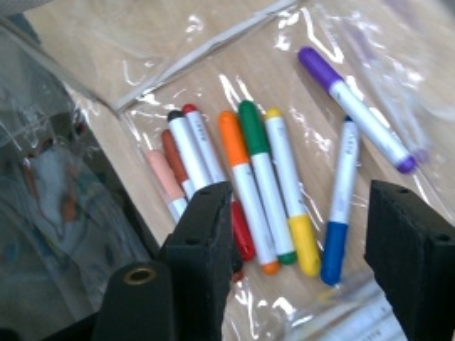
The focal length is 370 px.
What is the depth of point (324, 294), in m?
0.286
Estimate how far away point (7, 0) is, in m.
0.153
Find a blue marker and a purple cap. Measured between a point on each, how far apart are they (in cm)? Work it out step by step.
Blue marker: pixel (348, 155), depth ≈ 28.5 cm
Purple cap: pixel (326, 76), depth ≈ 29.5 cm
Gap across the image ≈ 6.6 cm
Depth gap = 29.5 - 28.5 = 1.0 cm
Straight-line distance = sqrt(gap across the image^2 + depth gap^2) = sqrt(6.6^2 + 1.0^2) = 6.7 cm
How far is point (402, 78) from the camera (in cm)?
30.7
